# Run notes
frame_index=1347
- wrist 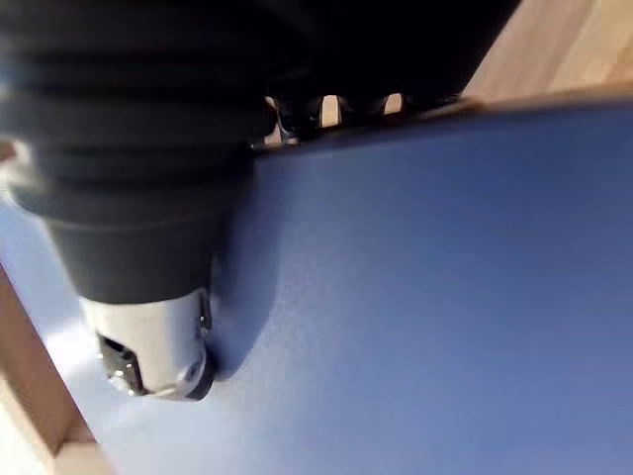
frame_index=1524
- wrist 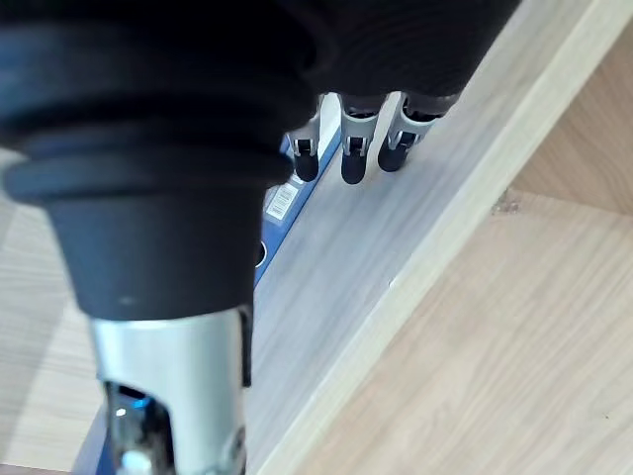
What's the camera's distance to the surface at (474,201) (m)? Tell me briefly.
Estimated at 0.136 metres.

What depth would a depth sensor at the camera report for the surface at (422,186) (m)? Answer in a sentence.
It's about 0.147 metres away.

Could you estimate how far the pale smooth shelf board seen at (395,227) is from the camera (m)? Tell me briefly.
Looks like 0.154 metres.

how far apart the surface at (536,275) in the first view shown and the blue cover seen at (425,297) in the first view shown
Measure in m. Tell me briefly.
Roughly 0.027 metres in a straight line.

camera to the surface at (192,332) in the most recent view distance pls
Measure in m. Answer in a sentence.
It's about 0.062 metres away.

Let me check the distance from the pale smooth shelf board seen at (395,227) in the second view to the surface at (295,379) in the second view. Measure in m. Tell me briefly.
Roughly 0.104 metres in a straight line.

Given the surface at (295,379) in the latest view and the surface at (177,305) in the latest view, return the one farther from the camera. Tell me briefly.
The surface at (295,379) in the latest view, by depth.

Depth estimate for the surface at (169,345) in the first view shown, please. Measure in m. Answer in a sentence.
I'd say 0.084 metres.

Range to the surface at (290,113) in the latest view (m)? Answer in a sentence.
It's 0.061 metres away.

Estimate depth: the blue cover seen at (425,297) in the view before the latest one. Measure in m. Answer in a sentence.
It's roughly 0.076 metres from the lens.

